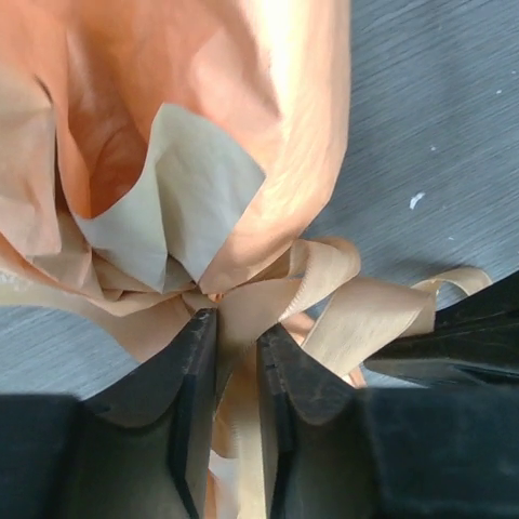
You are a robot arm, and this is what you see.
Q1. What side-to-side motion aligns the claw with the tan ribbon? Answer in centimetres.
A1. 4.6 right

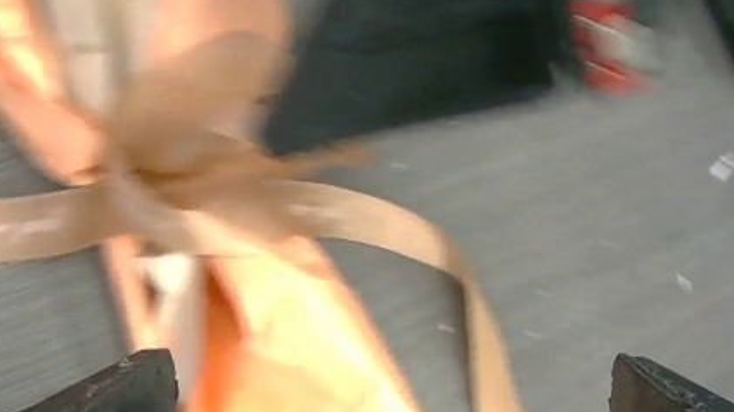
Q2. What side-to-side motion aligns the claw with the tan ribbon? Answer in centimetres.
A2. 8.1 left

